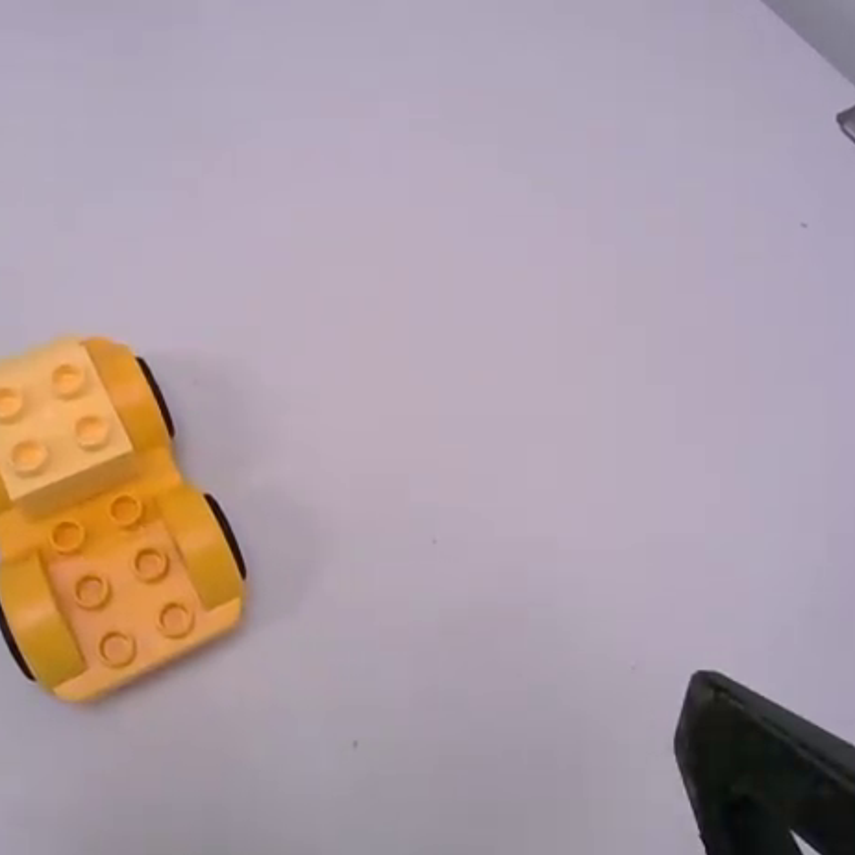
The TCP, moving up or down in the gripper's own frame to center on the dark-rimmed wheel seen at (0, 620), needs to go 40mm down.
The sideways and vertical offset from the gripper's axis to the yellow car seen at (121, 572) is 53mm left and 37mm down.
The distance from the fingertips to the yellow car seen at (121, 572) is 106mm.
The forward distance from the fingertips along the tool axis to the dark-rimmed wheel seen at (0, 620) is 69mm.
